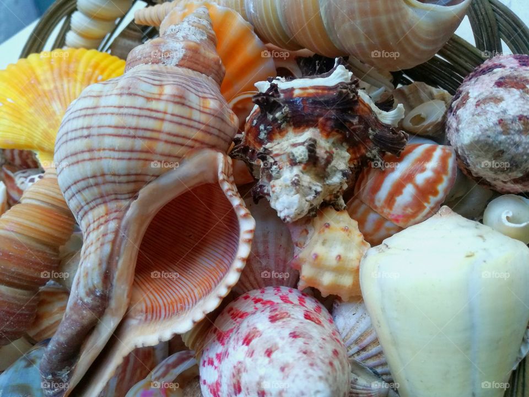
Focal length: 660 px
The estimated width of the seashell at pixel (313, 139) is 4.5 centimeters.
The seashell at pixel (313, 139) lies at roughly 19.8 centimeters from the camera.
